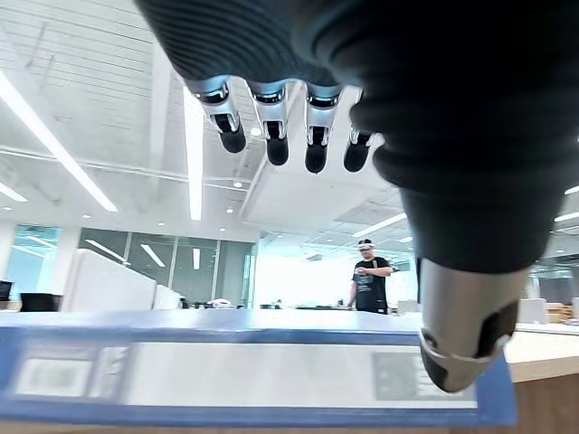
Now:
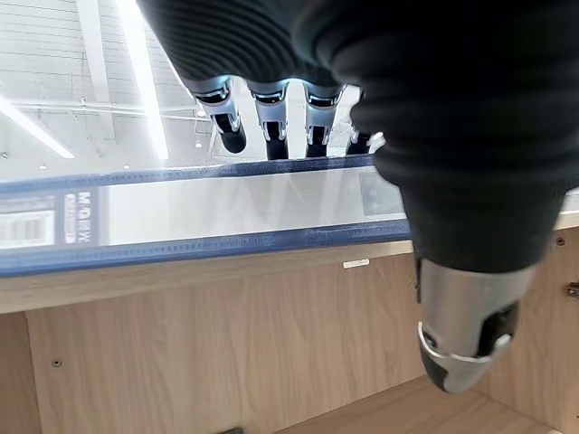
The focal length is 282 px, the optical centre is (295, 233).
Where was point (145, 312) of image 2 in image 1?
hidden
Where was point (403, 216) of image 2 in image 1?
[420, 400]
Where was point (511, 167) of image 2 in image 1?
on the gripper
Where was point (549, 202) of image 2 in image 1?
on the gripper
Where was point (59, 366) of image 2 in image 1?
out of view
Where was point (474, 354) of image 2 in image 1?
on the gripper
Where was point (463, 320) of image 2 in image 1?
on the gripper
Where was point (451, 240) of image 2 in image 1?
on the gripper
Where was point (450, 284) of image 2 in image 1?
on the gripper
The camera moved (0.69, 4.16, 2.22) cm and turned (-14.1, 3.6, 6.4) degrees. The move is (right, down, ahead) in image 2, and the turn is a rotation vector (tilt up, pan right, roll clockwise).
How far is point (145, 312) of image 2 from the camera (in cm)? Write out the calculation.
Same point in image 1: hidden, so can't triangulate
Estimated depth ≈ 41.0 cm
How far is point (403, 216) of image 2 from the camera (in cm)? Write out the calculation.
Same point in image 1: (420, 400)
Lens distortion: small
Without the rotation = (420, 400) rotated by (14.1, -3.6, -6.4) degrees = (400, 302)
Shift in y = 302 - 216 = 86 px
Pixels from centre = 302 - 233 = 69 px
Depth = (focal length · move down - pixels from centre · move ahead) / shift = (282 · 4.16 - 69 · 2.22) / 86 = (1173.12 - 153.18) / 86 = 1019.94 / 86 = 11.9 cm
